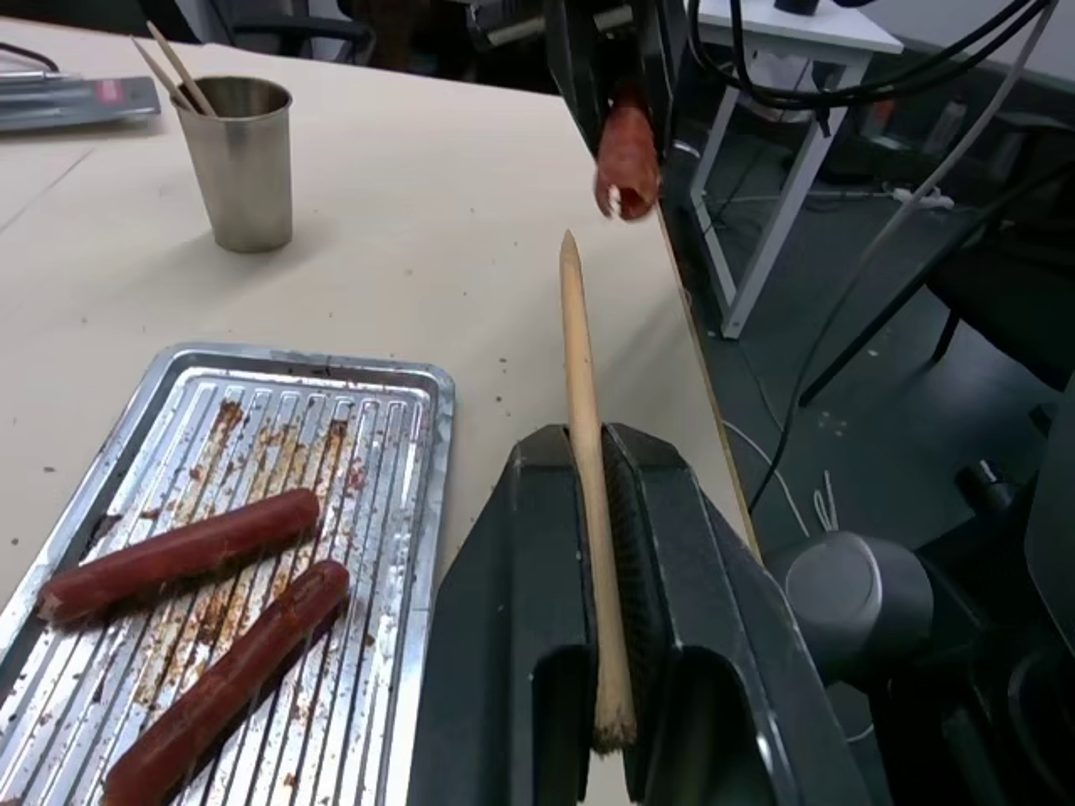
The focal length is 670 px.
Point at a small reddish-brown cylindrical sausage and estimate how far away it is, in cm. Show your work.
Pixel: (192, 549)
Endpoints: (170, 533), (186, 577)
Span in pixels = √((186 - 170)² + (577 - 533)²) = 47 px
Real span ≈ 1.7 cm
Distance from the camera = focal length · real span / span in pixels = 670 · 1.7 / 47 = 24.2 cm
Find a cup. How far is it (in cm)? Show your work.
Pixel: (241, 146)
Endpoints: (232, 78), (232, 251)
Span in pixels = 251 - 78 = 173 px
Real span ≈ 10.0 cm
Distance from the camera = focal length · real span / span in pixels = 670 · 10.0 / 173 = 38.7 cm
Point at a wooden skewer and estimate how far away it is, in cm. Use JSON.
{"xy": [613, 721], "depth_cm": 6.4}
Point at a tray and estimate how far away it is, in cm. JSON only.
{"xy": [225, 427], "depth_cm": 29.8}
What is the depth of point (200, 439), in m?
0.292
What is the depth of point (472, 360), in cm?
35.9
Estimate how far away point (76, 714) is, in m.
0.207
